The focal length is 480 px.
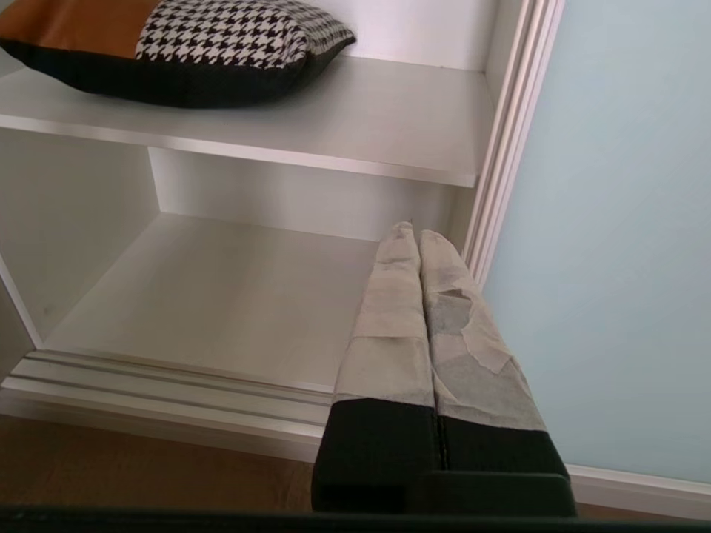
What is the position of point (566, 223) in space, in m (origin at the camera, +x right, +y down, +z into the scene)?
(0.223, -0.046, 0.497)

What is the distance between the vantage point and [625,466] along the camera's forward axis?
727 mm

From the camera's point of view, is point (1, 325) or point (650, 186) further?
point (1, 325)

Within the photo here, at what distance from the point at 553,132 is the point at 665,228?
165 millimetres

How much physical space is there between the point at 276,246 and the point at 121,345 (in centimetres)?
41.7

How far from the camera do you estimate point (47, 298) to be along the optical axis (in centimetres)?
90.0

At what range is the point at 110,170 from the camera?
40.45 inches

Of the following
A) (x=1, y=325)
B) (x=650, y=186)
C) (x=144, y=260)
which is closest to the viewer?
(x=650, y=186)

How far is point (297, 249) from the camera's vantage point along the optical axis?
46.33 inches

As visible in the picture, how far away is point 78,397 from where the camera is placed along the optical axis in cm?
83.4

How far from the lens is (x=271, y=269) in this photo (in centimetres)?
111.5

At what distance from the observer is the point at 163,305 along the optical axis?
1002 mm

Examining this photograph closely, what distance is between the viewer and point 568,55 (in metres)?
0.402

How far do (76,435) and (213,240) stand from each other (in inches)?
20.16

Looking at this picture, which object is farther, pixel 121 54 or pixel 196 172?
pixel 196 172

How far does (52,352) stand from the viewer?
0.897m

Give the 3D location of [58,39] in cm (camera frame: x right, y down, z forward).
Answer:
(-38.6, -29.5, 62.3)

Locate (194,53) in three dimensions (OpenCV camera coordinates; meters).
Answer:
(-0.202, -0.267, 0.599)

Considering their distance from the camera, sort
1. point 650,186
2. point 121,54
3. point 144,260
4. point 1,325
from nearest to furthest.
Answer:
1. point 650,186
2. point 121,54
3. point 1,325
4. point 144,260

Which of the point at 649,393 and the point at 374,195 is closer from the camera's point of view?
the point at 649,393

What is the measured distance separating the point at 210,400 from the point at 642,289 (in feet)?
2.252

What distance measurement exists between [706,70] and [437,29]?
59.9 cm
